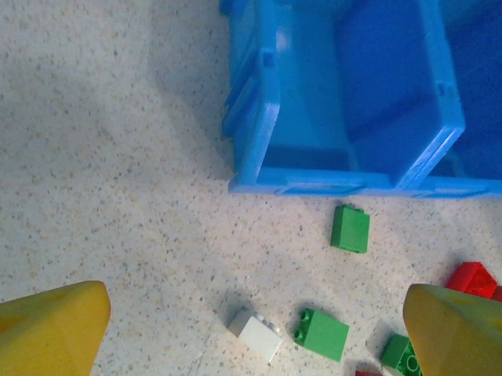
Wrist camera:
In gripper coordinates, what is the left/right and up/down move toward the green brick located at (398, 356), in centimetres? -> right: 13.1 and down: 19.1
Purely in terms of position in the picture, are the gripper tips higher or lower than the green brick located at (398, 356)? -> higher
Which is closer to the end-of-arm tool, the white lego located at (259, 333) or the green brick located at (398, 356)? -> white lego
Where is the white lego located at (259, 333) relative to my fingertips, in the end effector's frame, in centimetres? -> right: 0.3, down: 12.7 and forward: 8.5
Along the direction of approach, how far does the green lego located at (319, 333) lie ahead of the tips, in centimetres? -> 10.8
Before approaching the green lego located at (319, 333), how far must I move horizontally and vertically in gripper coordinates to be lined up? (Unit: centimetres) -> right: 5.5 and down: 15.6
